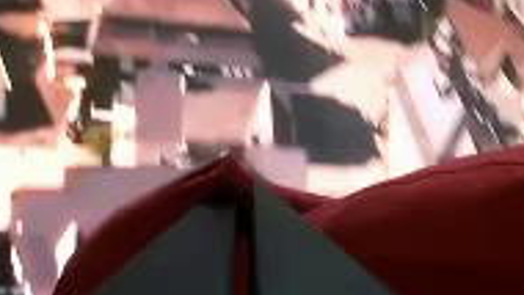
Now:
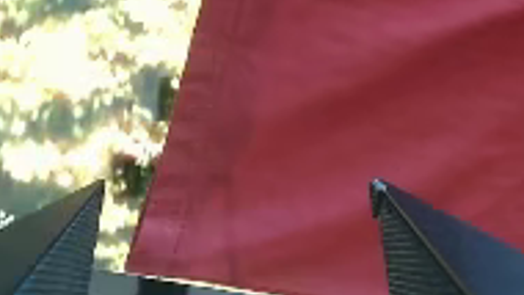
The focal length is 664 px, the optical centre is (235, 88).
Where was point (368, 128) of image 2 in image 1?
out of view
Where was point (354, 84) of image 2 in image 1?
out of view
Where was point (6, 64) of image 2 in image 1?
out of view
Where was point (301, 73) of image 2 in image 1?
out of view
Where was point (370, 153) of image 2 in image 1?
out of view
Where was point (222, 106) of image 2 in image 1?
out of view
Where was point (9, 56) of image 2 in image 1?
out of view
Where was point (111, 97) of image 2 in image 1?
out of view
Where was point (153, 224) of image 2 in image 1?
out of view
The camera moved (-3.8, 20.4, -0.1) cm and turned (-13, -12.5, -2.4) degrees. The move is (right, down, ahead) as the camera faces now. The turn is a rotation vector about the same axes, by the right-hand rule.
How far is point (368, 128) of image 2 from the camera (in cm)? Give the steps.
Same point in image 1: out of view, so can't triangulate
Depth ≈ 33.7 cm
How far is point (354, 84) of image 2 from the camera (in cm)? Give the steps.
Same point in image 1: out of view, so can't triangulate
Depth ≈ 33.6 cm
